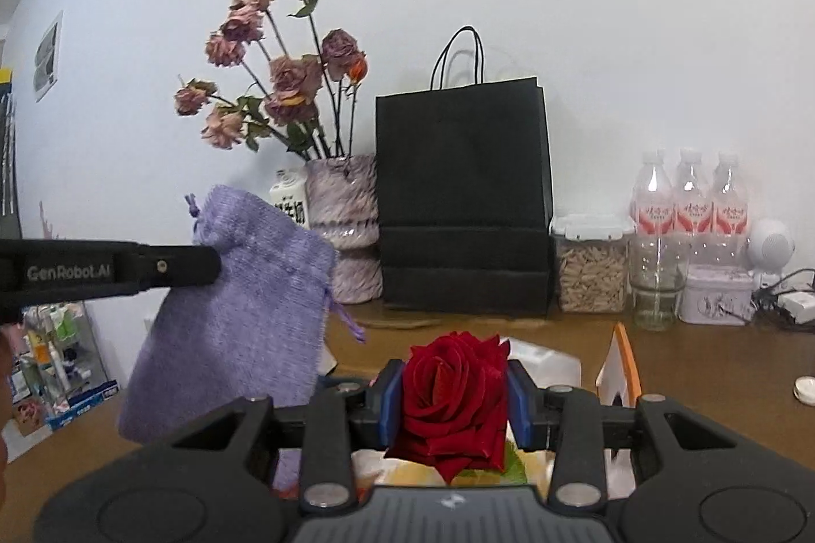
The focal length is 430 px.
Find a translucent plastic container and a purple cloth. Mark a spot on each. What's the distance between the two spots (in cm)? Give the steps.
Translucent plastic container: pixel (589, 243), depth: about 56.1 cm
Purple cloth: pixel (247, 334), depth: about 18.9 cm
Gap in the image plane: about 29.1 cm
Depth gap = 56.1 - 18.9 = 37.2 cm
Straight-line distance = sqrt(gap in the image plane^2 + depth gap^2) = sqrt(29.1^2 + 37.2^2) = 47.2 cm
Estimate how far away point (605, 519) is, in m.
0.051
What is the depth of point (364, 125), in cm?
72.9
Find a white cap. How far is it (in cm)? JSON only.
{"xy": [813, 391], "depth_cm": 30.0}
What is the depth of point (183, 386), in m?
0.165
